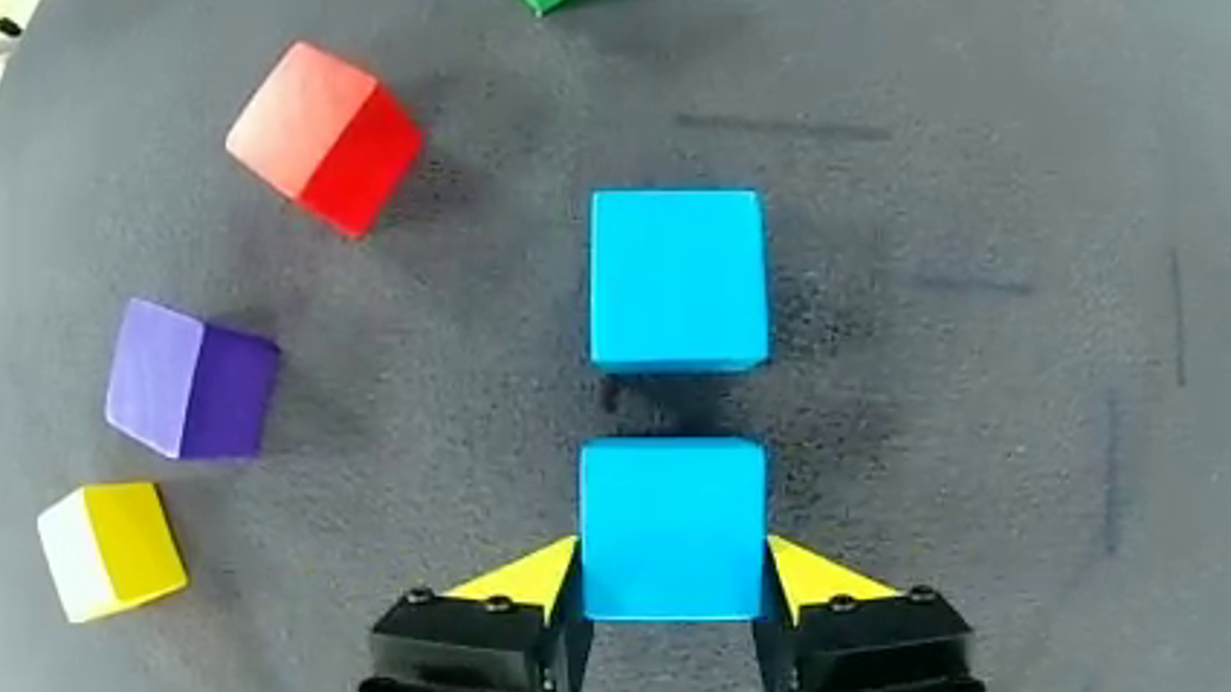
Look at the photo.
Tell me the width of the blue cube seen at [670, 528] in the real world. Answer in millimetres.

30

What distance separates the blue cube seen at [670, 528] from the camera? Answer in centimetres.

9.4

